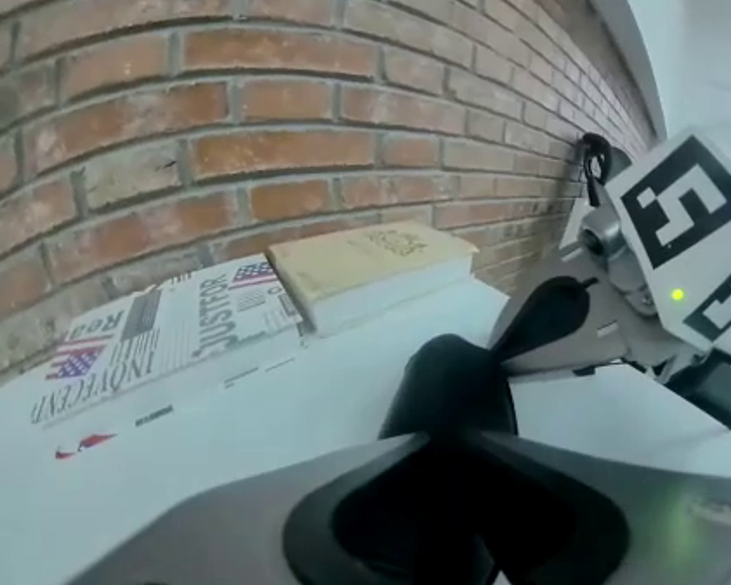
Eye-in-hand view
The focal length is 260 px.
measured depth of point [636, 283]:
8.7 centimeters
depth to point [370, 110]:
32.8 centimeters
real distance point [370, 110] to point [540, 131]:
48.2 centimeters
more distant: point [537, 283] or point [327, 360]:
point [327, 360]
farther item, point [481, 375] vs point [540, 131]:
point [540, 131]
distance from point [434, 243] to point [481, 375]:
22.5 centimeters
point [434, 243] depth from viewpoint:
32.6 centimeters
